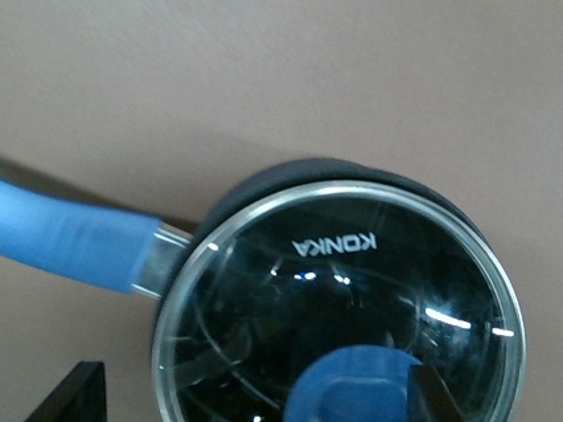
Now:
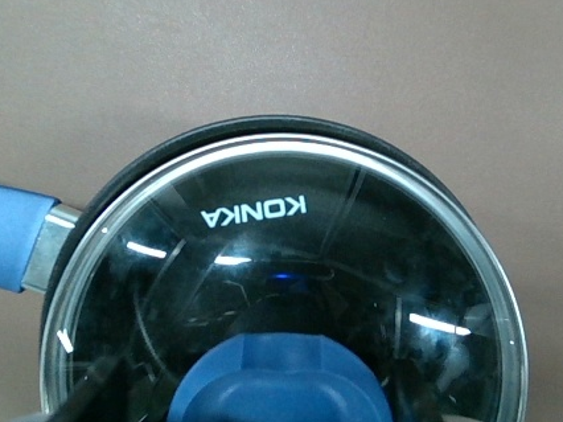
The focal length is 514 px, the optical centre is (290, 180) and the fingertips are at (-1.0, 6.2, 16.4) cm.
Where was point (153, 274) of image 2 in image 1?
[252, 289]
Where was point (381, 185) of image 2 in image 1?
[434, 229]
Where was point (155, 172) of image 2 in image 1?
[252, 206]
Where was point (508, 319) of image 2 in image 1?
[514, 331]
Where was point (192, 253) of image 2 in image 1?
[285, 274]
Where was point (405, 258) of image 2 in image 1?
[446, 284]
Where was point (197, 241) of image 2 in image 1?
[289, 266]
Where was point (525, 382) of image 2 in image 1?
[522, 376]
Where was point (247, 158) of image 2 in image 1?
[331, 201]
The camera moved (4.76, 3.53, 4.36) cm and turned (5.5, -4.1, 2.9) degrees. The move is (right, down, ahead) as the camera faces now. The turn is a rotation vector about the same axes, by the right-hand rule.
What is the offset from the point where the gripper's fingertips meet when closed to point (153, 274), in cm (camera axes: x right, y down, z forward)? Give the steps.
Same point in image 1: (252, 289)
Lens distortion: small
Without the rotation = (252, 289) rotated by (-5.5, 4.1, -2.9) degrees = (295, 342)
Parallax in x = 295 − 153 = 142 px
Pixels from centre = 295 − 290 = 5 px
Depth = (focal length × move right − pixels from centre × move ahead) / parallax = (514 × 4.76 − 5 × 4.36) / 142 = (2446.64 − 21.8) / 142 = 2424.84 / 142 = 17.1 cm
Right of the camera = (x − centre x) × depth / focal length = (153 − 290) × 17.1 / 514 = -4.6 cm
Down from the camera = (y − centre y) × depth / focal length = (274 − 180) × 17.1 / 514 = 3.1 cm
From the fingertips = (right, down, depth) − fingertips = (-4.6, 3.1, 17.1) − (-1.0, 6.2, 16.4) = (-3.6, -3.1, 0.7) cm
Would the fingertips close on that exact spot? no
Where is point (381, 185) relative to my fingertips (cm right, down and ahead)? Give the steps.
Same point in image 1: (434, 229)
Lens distortion: small
Without the rotation = (434, 229) rotated by (-5.5, 4.1, -2.9) degrees = (480, 273)
Parallax in x = 480 − 381 = 99 px
Pixels from centre = 480 − 290 = 190 px
Depth = (focal length × move right − pixels from centre × move ahead) / parallax = (514 × 4.76 − 190 × 4.36) / 99 = (2446.64 − 828.4) / 99 = 1618.24 / 99 = 16.3 cm
Right of the camera = (x − centre x) × depth / focal length = (381 − 290) × 16.3 / 514 = 2.9 cm
Down from the camera = (y − centre y) × depth / focal length = (185 − 180) × 16.3 / 514 = 0.2 cm
From the fingertips = (right, down, depth) − fingertips = (2.9, 0.2, 16.3) − (-1.0, 6.2, 16.4) = (3.9, -6.0, -0.1) cm
Would the fingertips close on that exact spot? no
